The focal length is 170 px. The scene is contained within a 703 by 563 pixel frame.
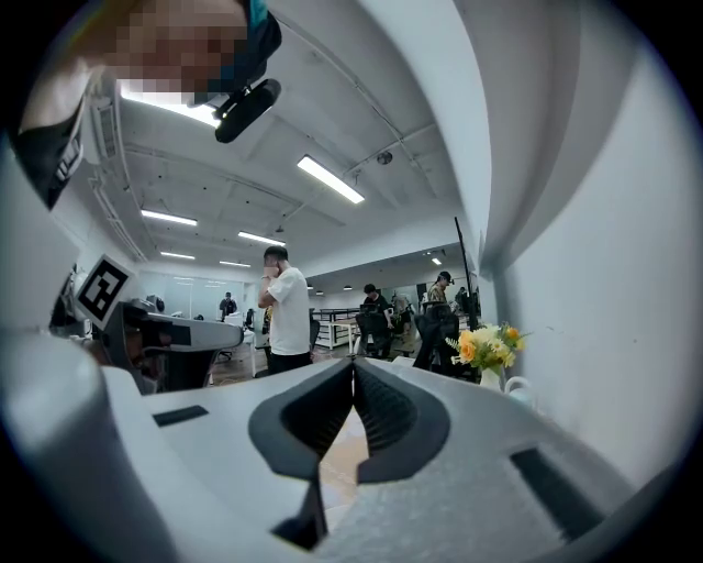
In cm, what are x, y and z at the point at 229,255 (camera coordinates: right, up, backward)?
(-421.6, 67.5, -488.3)

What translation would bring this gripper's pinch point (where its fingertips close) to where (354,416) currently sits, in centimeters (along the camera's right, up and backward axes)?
(1.4, -44.8, -37.8)

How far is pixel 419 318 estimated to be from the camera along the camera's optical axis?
1.658 m

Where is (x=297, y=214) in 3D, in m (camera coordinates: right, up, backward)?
(-1.270, 1.392, -3.583)

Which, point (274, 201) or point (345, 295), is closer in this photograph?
point (274, 201)

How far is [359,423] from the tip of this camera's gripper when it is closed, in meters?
0.551

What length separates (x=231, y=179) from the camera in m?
2.196

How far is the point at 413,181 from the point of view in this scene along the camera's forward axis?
98.14 inches

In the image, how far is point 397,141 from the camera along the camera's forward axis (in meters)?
1.633

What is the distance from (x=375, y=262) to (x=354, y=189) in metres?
1.726

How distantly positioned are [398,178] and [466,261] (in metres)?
2.098

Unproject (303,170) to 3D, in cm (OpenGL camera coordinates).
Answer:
(-77.3, 166.2, -232.7)

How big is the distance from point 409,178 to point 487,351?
2.819m

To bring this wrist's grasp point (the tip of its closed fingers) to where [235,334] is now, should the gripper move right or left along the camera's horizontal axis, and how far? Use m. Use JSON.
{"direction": "left", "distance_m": 0.111}

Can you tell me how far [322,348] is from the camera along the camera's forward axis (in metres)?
4.317

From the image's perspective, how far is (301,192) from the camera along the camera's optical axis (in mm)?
2905

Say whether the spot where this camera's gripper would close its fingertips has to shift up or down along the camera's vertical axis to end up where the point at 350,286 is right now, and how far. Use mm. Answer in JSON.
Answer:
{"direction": "down", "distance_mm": 270}

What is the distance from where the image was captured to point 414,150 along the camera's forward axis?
1.767 metres

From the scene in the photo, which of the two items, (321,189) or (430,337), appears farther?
(321,189)

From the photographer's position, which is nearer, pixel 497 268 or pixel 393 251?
pixel 497 268

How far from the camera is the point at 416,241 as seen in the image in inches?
118.42

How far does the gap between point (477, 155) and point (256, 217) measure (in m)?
4.455

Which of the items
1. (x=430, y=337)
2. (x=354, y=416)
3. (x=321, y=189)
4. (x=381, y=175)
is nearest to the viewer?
(x=354, y=416)

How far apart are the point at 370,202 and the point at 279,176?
1.800 metres

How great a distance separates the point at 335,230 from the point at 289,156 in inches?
93.57

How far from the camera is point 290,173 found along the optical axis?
236.0 cm

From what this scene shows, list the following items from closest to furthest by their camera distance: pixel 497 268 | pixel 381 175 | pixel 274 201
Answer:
1. pixel 497 268
2. pixel 381 175
3. pixel 274 201
